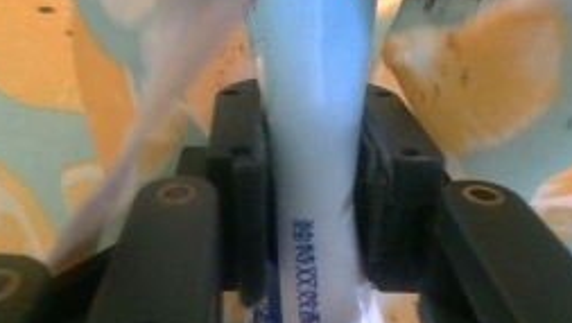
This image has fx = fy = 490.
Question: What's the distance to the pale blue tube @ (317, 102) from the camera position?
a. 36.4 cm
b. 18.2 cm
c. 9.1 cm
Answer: c

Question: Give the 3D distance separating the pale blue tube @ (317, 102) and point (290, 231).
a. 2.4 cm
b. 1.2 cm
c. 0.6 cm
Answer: a

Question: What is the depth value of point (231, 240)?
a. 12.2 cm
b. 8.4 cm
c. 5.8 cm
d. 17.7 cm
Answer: b

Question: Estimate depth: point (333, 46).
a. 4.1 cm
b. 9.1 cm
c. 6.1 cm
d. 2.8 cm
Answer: b

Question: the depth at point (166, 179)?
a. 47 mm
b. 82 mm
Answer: b

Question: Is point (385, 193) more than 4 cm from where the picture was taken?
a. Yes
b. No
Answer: a

